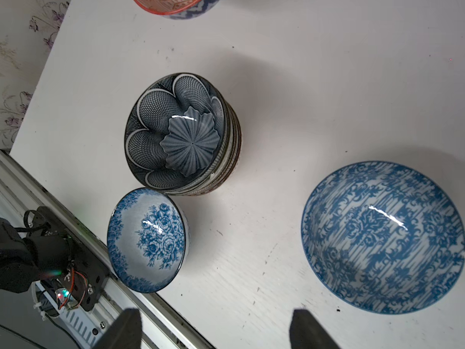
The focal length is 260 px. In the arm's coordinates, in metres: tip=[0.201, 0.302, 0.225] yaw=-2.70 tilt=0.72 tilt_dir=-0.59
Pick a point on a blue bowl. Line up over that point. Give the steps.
Blue bowl: at (384, 238)
Where the gripper would land: (289, 250)
Offset right in the picture ≈ 0.090 m
Offset up in the picture ≈ 0.018 m
Picture right, in the arm's axes = (cos(yaw), sin(yaw)) = (cos(-2.70), sin(-2.70)) = (-0.904, -0.427)
Picture up, in the arm's axes = (-sin(yaw), cos(yaw)) = (0.427, -0.904)
Move = offset right × picture right + offset up × picture up = 0.090 × (-0.904, -0.427) + 0.018 × (0.427, -0.904) = (-0.074, -0.055) m
Target = tip + move = (0.201, 0.302) + (-0.074, -0.055) = (0.127, 0.247) m
Length of the move = √((-0.074)² + (-0.055)²) = 0.092 m
Lined up before the move (within 0.02 m)? 0.092 ≥ 0.02, so no
